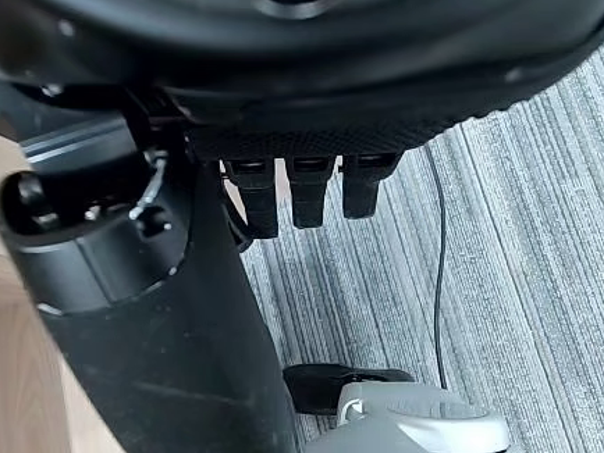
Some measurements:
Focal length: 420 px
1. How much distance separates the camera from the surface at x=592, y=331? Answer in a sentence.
The estimated depth of the surface at x=592, y=331 from the camera is 21.8 in.
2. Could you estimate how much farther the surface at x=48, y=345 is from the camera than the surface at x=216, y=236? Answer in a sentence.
The distance from the camera to the surface at x=48, y=345 exceeds that to the surface at x=216, y=236 by 18.9 in.
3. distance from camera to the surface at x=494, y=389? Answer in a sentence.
The depth of the surface at x=494, y=389 is 21.9 in.
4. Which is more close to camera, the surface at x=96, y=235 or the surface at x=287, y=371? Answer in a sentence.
For the surface at x=96, y=235 versus the surface at x=287, y=371, closer to the camera is the surface at x=96, y=235.
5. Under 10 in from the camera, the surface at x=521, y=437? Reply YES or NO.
NO
